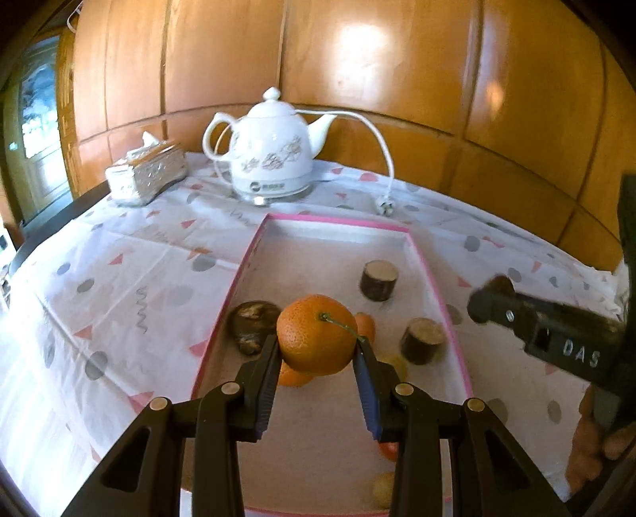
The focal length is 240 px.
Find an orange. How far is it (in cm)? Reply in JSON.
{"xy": [314, 347], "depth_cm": 10.0}
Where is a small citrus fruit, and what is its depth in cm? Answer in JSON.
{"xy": [365, 323], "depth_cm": 19.1}
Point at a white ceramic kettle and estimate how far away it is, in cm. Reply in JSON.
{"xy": [270, 155], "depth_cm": 33.7}
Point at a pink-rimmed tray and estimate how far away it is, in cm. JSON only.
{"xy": [317, 462], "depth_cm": 12.4}
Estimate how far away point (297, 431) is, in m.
0.139
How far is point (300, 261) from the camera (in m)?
0.272
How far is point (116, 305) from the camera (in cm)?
20.2
